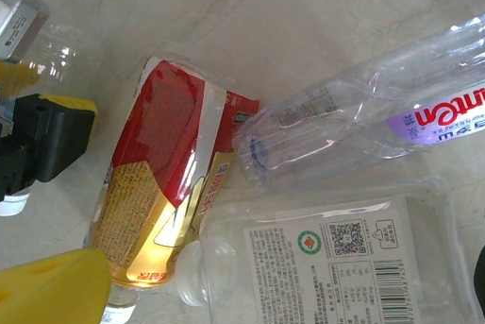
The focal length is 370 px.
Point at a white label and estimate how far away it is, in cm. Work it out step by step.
Pixel: (333, 273)
Edge pixels: (254, 287), (412, 268)
Size in pixels = √((412 - 254)² + (287 - 268)²) = 159 px
True size ≈ 8.4 cm
Depth = focal length × true size / size in pixels = 370 × 8.4 / 159 = 19.5 cm
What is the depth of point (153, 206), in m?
0.21
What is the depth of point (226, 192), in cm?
26.5
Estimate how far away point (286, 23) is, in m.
0.26
